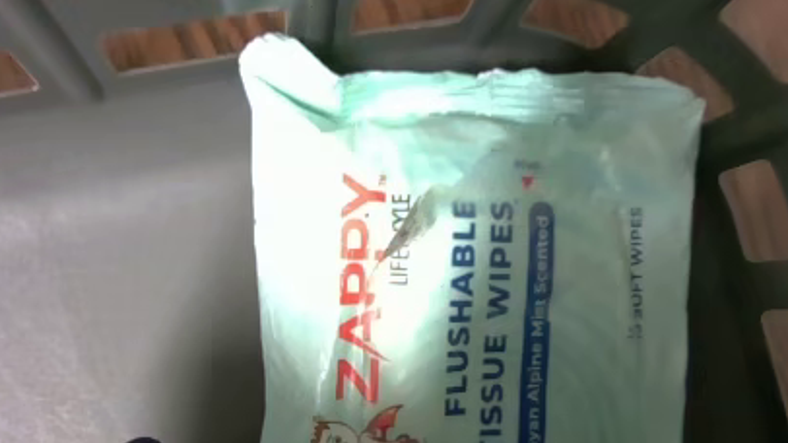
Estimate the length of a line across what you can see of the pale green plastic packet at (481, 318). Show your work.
Physical span ≈ 7.2 cm
Endpoints: (262, 318), (684, 318)
Apparent span = 684 - 262 = 422 px
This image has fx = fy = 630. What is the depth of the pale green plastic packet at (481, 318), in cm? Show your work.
Distance from the camera = focal length · physical span / apparent span = 630 · 7.2 / 422 = 10.7 cm
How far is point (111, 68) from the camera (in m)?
0.093
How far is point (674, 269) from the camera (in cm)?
11.3
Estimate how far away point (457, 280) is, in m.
0.098
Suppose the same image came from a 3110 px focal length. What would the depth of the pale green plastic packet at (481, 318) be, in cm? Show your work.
Distance from the camera = focal length · physical span / apparent span = 3110 · 7.2 / 422 = 53.1 cm
